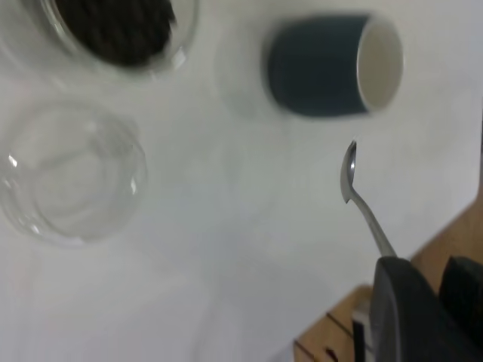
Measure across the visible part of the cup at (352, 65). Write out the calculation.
Real span ≈ 11.5 cm
Edge pixels: (267, 67), (403, 64)
Span in the image = √((403 − 267)² + (67 − 64)²) = 136 px
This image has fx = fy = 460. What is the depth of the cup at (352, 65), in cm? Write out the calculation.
Distance = focal length × real span / span in the image = 460 × 11.5 / 136 = 38.9 cm
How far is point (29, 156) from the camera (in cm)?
26.8
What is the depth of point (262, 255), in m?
0.43
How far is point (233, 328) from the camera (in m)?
0.42
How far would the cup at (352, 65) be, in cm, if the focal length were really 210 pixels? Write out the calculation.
Distance = focal length × real span / span in the image = 210 × 11.5 / 136 = 17.8 cm
